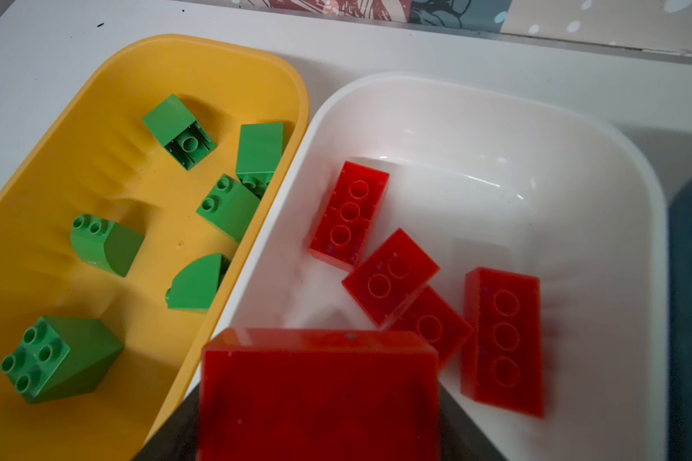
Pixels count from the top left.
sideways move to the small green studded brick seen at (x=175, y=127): 106 mm left
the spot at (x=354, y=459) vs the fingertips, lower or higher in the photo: lower
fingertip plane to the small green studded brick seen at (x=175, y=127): 161 mm
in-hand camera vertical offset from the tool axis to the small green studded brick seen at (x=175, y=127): 51 mm up
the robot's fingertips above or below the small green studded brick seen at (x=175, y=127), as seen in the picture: below
